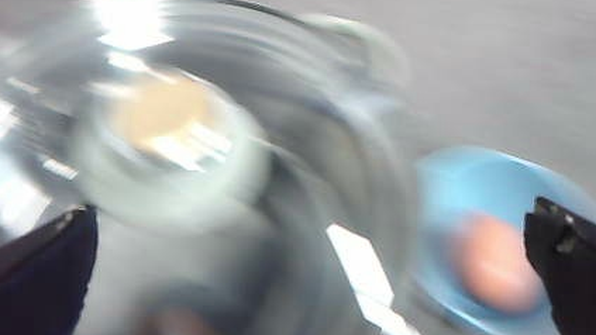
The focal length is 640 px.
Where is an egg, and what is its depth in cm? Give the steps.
Position in the image: (488, 259)
Opposite edges: (469, 215), (518, 313)
Size in pixels = √((518 − 469)² + (313 − 215)²) = 110 px
Actual size ≈ 6.7 cm
Distance = focal length × actual size / size in pixels = 640 × 6.7 / 110 = 39.0 cm
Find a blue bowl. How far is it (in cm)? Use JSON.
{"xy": [465, 182], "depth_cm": 42.5}
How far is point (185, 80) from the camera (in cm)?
25.2
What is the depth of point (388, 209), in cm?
30.6
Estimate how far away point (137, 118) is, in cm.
24.0
